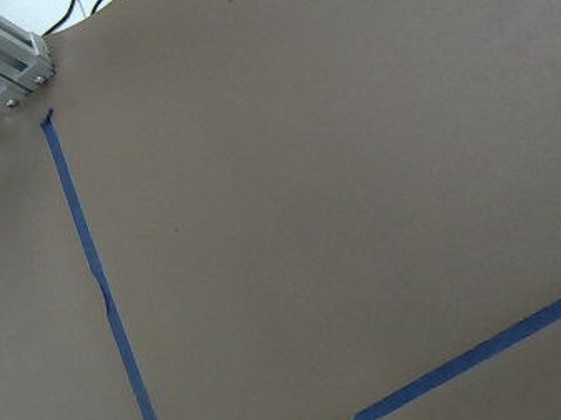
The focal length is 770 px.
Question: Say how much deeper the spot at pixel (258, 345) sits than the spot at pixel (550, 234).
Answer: Roughly 2.9 in farther from the camera.

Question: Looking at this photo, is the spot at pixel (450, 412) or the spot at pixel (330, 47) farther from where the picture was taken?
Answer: Probably the spot at pixel (330, 47).

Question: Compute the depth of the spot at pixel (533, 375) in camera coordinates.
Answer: Close to 16.4 in.

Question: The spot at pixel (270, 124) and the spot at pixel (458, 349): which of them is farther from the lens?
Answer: That's the spot at pixel (270, 124).

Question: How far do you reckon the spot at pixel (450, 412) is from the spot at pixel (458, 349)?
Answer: Close to 1.5 in.

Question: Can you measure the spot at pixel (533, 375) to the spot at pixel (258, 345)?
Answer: It's about 7.1 in.

